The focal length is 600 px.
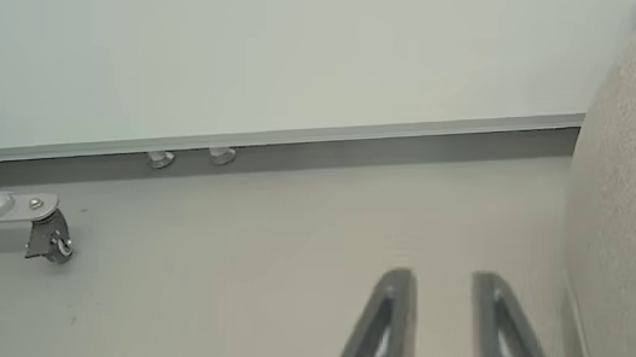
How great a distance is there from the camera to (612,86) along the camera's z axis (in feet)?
1.27

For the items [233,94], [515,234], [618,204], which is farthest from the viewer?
[233,94]

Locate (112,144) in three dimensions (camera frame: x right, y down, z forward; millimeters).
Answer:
(-271, -43, 859)

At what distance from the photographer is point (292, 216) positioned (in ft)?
2.59

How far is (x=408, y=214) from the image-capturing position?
2.451 feet

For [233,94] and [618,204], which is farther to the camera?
[233,94]

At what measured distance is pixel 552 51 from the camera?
0.67m

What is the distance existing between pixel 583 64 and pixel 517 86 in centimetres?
8.1

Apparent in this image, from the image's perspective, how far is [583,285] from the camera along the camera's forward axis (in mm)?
405

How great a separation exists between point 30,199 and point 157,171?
0.18m

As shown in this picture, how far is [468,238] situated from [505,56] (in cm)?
21.9

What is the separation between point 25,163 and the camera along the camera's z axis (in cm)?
101.0

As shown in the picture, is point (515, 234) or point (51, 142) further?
point (51, 142)

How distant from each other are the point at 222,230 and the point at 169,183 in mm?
149

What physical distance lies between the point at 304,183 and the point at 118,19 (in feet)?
0.97

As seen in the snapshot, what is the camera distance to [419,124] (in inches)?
30.15

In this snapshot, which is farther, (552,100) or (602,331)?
(552,100)

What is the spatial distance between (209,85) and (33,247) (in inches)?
11.30

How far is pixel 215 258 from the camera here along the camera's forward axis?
0.75 meters

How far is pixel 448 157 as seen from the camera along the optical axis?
81.9 centimetres

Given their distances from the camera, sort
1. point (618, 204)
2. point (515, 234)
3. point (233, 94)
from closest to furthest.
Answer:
1. point (618, 204)
2. point (515, 234)
3. point (233, 94)

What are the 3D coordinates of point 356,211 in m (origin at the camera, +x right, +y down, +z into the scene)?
(0.050, 0.044, 0.771)

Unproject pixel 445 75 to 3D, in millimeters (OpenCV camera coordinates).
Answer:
(154, -124, 716)
